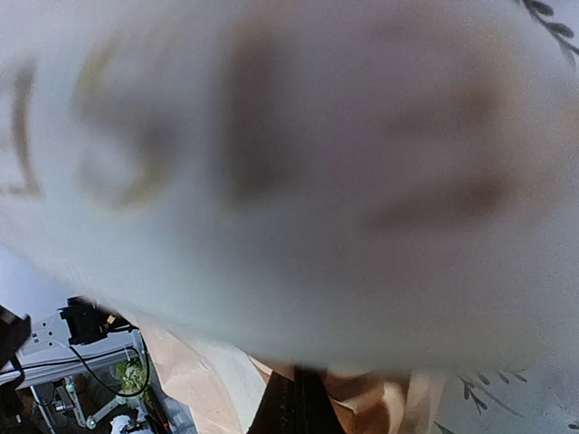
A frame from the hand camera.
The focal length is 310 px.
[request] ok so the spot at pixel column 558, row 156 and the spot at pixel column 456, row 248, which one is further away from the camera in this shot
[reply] The spot at pixel column 456, row 248
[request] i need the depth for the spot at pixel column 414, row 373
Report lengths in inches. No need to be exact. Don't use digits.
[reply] Three inches
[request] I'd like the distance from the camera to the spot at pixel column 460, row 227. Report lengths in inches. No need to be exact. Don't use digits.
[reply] Three inches
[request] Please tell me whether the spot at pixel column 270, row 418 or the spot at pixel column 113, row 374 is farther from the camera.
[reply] The spot at pixel column 113, row 374
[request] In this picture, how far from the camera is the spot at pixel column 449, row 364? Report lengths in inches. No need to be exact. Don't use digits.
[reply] Three inches
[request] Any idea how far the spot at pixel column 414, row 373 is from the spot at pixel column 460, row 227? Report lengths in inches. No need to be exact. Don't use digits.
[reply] Two inches
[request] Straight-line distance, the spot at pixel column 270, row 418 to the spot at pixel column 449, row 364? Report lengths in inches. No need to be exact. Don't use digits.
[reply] Two inches
